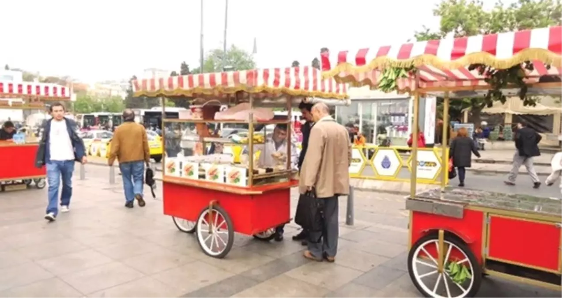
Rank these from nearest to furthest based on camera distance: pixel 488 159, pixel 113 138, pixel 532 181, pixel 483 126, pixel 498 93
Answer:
pixel 498 93 < pixel 113 138 < pixel 532 181 < pixel 488 159 < pixel 483 126

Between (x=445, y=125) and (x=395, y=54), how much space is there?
5.92 ft

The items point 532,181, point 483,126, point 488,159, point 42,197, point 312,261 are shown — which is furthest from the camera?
point 483,126

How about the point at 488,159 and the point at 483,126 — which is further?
the point at 483,126

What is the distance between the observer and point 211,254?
16.0 ft

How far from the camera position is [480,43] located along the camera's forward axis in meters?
3.23

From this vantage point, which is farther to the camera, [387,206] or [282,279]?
[387,206]

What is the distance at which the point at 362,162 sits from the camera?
37.3ft

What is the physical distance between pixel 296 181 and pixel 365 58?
81.5 inches

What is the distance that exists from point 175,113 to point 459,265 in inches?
172

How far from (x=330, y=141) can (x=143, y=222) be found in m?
3.61

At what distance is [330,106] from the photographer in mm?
6668

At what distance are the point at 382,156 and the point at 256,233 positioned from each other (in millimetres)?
6868

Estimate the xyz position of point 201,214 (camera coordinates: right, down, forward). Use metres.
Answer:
(-0.98, 0.81, 5.05)

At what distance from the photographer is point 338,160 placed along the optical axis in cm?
457

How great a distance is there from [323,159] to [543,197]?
90.2 inches

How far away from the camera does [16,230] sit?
5.86 m

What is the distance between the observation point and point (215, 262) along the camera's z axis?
4727 millimetres

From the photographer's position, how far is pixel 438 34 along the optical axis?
2166 centimetres

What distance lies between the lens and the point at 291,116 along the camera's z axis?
551cm

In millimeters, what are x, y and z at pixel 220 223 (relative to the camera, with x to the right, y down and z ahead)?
(-723, 893, 4953)

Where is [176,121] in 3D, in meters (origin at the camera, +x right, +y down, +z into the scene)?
(-1.44, -0.38, 5.66)

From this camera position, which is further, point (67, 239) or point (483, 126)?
point (483, 126)
